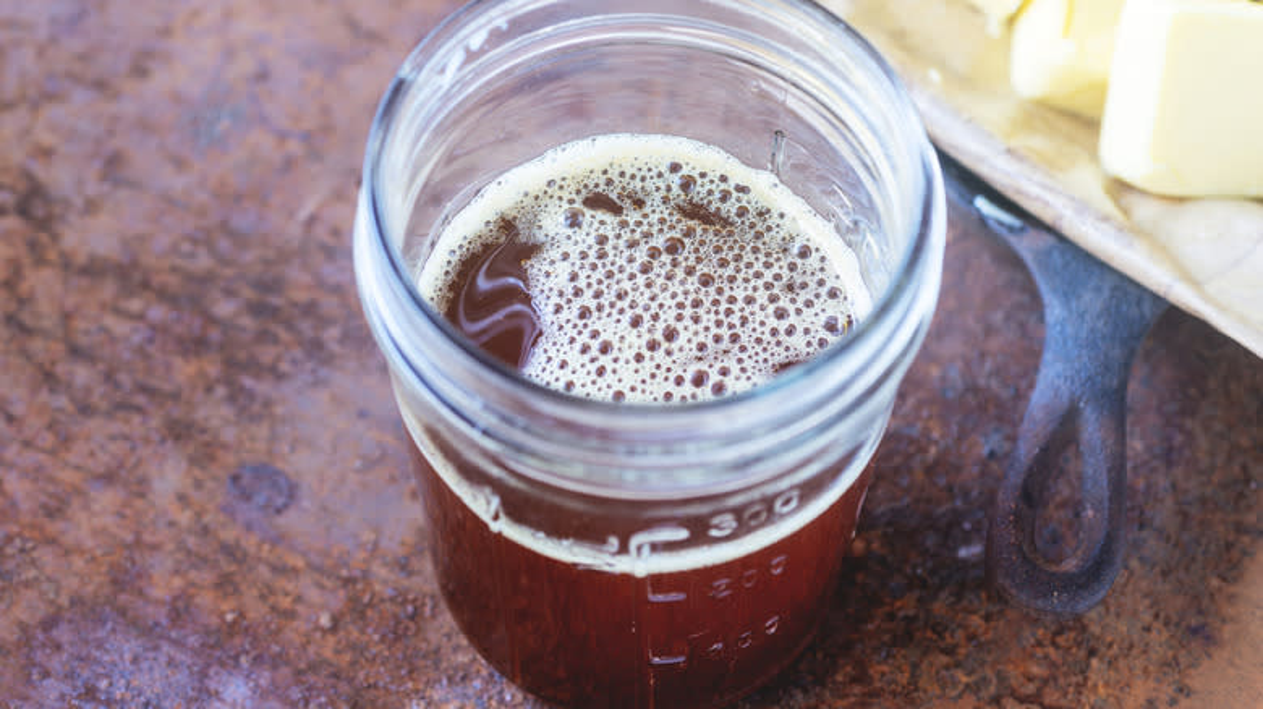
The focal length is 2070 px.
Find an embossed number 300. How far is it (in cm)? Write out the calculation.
Position in the image: (753, 515)
Endpoints: (706, 531), (799, 497)
Size in the image = √((799 − 706)² + (531 − 497)²) = 99 px
Actual size ≈ 1.5 cm
Depth = focal length × actual size ÷ size in the image = 2070 × 1.5 ÷ 99 = 31.4 cm
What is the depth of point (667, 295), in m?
0.341
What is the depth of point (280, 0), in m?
0.451
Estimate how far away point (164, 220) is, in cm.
41.9
